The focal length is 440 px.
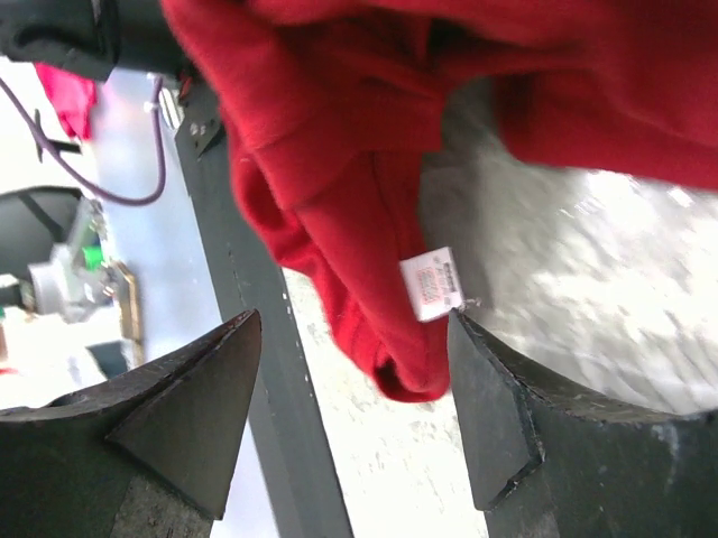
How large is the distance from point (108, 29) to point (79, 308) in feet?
2.46

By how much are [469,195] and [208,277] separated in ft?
1.03

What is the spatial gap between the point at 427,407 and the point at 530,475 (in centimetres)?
17.6

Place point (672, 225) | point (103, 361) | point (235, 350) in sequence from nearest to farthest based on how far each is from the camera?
point (235, 350) < point (672, 225) < point (103, 361)

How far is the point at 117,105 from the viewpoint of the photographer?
59.7 centimetres

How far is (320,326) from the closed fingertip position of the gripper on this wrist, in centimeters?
16.5

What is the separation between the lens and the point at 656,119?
134 mm

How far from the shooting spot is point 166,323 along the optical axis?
0.57 metres

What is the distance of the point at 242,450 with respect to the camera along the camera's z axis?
17.02 inches

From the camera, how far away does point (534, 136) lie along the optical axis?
16.8 cm

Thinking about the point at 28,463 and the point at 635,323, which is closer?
the point at 28,463

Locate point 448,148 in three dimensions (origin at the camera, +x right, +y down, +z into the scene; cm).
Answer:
(3.8, -5.6, 20.9)

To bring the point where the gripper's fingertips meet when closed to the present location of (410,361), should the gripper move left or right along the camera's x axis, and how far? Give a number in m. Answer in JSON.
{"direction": "right", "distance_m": 0.024}

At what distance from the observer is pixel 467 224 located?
0.679 feet

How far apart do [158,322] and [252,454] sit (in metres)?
0.27

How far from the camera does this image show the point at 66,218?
70.95 inches

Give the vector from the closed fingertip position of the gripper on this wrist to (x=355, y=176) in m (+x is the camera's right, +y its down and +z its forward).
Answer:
(0.001, -0.050, 0.006)

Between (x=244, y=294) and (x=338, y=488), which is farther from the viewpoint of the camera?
(x=244, y=294)

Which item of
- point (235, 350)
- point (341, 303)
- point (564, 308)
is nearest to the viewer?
point (235, 350)

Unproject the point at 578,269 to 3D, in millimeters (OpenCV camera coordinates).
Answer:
(82, 1, 171)

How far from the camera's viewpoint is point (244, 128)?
0.435 ft

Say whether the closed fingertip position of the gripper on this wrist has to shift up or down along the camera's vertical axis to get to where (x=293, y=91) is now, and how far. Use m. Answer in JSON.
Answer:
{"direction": "up", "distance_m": 0.070}

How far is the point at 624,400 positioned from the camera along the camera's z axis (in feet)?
0.54

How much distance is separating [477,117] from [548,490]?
165 millimetres

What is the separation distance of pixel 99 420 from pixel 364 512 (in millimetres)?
284

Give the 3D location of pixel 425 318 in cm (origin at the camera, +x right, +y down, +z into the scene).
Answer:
(2.4, 2.2, 18.5)

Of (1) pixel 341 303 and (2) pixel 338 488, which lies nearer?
(1) pixel 341 303
